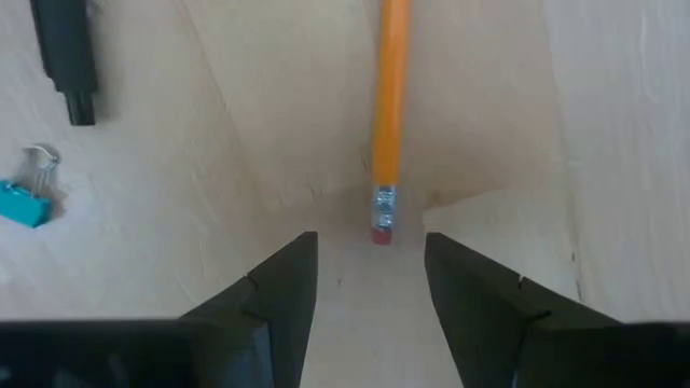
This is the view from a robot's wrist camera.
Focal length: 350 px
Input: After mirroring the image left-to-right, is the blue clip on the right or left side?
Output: Right.
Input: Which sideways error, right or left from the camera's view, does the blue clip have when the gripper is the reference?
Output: Left.
